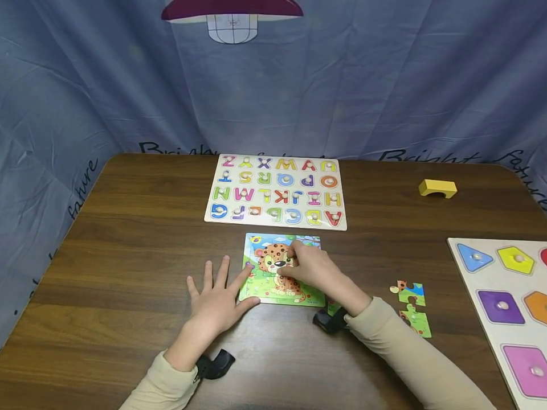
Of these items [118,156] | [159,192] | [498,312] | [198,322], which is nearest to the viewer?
[198,322]

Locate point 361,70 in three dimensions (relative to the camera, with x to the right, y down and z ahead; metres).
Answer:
(0.154, -0.264, 0.491)

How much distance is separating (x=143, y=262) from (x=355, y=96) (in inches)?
21.46

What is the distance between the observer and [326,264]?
1.410 ft

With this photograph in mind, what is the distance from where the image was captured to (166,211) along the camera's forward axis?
57.1cm

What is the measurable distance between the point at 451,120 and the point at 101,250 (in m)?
0.787

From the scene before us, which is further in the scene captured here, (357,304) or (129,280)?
(129,280)

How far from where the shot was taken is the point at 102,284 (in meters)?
0.470

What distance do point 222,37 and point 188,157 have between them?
331mm

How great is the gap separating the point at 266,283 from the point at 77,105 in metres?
0.560

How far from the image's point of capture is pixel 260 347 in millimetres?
424

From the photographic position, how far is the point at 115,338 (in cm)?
41.8

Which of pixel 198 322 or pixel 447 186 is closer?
pixel 198 322

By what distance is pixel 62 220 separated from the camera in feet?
1.686

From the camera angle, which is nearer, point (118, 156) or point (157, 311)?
point (157, 311)

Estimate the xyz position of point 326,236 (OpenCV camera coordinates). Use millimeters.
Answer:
(107, 71, 559)

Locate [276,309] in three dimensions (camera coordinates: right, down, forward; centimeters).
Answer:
(0.5, 19.8, 46.1)

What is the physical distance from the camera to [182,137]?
63.5 centimetres

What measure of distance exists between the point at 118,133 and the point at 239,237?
16.04 inches

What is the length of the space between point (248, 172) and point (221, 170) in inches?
2.65

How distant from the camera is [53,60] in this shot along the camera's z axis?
0.439m

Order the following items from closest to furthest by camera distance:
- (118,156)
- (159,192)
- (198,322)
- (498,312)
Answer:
(198,322)
(498,312)
(159,192)
(118,156)

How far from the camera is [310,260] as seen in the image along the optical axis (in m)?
0.434
